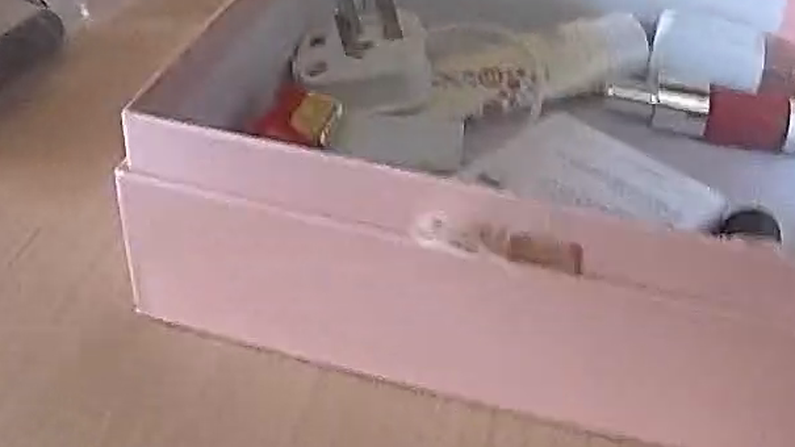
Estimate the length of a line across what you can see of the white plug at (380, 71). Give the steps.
Actual size ≈ 4.3 cm
Edges: (330, 23), (419, 108)
Size in pixels = √((419 - 330)² + (108 - 23)²) = 123 px
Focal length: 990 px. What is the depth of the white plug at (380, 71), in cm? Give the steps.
Distance = focal length · actual size / size in pixels = 990 · 4.3 / 123 = 34.6 cm
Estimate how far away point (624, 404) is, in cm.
24.1
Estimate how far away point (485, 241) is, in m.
0.224
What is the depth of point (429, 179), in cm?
21.9
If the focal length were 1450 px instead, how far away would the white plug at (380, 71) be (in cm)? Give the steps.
Distance = focal length · actual size / size in pixels = 1450 · 4.3 / 123 = 50.7 cm
